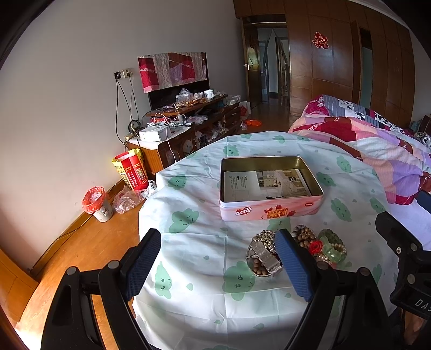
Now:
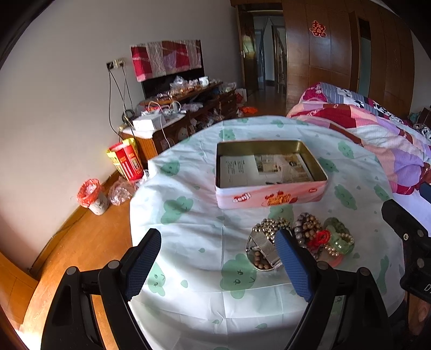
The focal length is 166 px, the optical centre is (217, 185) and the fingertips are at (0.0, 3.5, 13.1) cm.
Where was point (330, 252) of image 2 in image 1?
[324, 260]
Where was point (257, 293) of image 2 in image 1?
[255, 296]
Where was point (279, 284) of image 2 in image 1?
[275, 288]
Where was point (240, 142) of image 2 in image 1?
[243, 158]
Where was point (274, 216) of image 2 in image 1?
[272, 228]
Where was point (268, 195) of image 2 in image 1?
[267, 209]
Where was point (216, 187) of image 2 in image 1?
[220, 201]
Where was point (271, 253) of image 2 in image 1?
[268, 260]
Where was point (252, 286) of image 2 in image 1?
[250, 290]
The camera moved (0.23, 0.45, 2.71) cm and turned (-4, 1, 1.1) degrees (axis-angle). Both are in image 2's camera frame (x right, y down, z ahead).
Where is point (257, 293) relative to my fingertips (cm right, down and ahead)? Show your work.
Match in image 1: (255, 296)
Lens distortion: too large to triangulate
Depth ≈ 15.6 cm
Right of the camera ≈ 4.6 cm
Down from the camera ≈ 12.3 cm
Offset = (right, down, depth) − fingertips = (4.6, 12.3, 15.6) − (0.0, 3.5, 13.1) = (4.6, 8.8, 2.5) cm
If I closed now, would that point be between the fingertips? no
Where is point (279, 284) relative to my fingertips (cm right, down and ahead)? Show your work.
Match in image 1: (275, 288)
Lens distortion: too large to triangulate
Depth ≈ 16.1 cm
Right of the camera ≈ 7.4 cm
Down from the camera ≈ 11.7 cm
Offset = (right, down, depth) − fingertips = (7.4, 11.7, 16.1) − (0.0, 3.5, 13.1) = (7.4, 8.2, 3.0) cm
If I closed now, would that point be between the fingertips? no
